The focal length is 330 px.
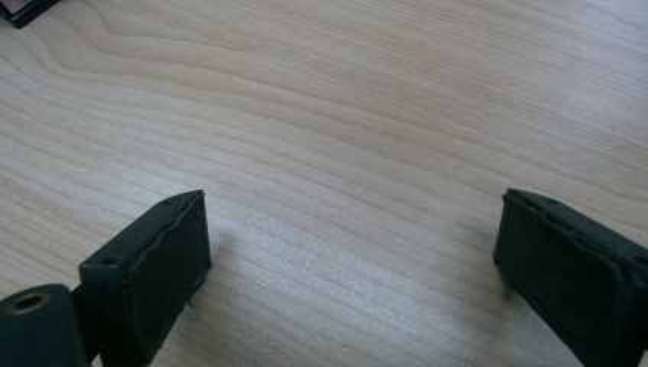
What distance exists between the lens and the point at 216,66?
13.7cm

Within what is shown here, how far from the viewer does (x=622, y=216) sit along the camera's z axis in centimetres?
10.5

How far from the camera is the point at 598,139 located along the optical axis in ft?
0.389

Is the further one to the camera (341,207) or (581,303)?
(341,207)

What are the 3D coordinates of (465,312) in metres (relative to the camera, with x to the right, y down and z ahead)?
(0.040, 0.036, 0.093)

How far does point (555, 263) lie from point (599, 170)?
0.231ft

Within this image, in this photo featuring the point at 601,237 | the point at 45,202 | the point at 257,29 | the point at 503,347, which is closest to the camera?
the point at 601,237

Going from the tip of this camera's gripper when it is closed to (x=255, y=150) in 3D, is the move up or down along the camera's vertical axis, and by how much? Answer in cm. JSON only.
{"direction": "up", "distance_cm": 1.8}

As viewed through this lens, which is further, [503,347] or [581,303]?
[503,347]

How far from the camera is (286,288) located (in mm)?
96

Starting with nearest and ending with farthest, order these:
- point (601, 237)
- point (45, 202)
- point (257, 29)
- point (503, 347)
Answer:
point (601, 237), point (503, 347), point (45, 202), point (257, 29)

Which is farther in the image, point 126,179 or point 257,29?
point 257,29

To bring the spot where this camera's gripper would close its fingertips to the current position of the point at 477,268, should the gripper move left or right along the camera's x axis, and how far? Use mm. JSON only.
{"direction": "right", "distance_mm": 37}

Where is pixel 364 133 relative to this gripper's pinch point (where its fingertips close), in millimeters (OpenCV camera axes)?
(6, -24, 9)

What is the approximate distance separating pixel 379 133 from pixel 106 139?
0.328 feet

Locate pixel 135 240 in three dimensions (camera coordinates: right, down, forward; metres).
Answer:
(-0.035, 0.011, 0.062)

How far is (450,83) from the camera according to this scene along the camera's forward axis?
132mm

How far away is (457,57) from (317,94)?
0.202 ft

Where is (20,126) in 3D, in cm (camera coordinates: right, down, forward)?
(-11.4, -2.1, 12.4)

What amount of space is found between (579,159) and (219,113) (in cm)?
13.1

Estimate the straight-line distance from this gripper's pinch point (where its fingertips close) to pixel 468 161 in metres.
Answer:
0.044

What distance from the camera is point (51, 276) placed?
99 mm

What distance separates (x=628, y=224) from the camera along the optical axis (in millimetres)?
104

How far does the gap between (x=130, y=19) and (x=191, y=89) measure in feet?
0.186

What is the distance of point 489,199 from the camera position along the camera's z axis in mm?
108

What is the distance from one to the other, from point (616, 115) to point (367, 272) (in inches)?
4.44

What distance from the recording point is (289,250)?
10.2cm
